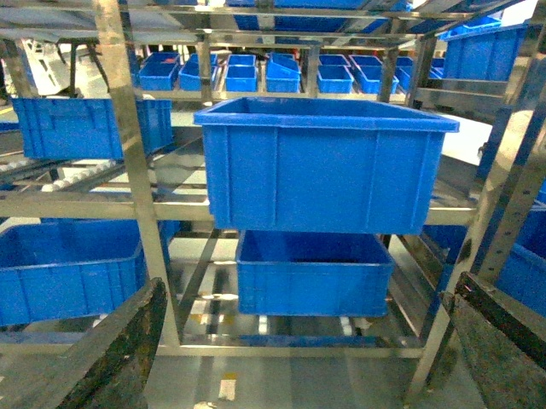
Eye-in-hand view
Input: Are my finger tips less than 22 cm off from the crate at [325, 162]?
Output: No.
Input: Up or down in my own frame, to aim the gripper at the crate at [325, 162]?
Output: Down.
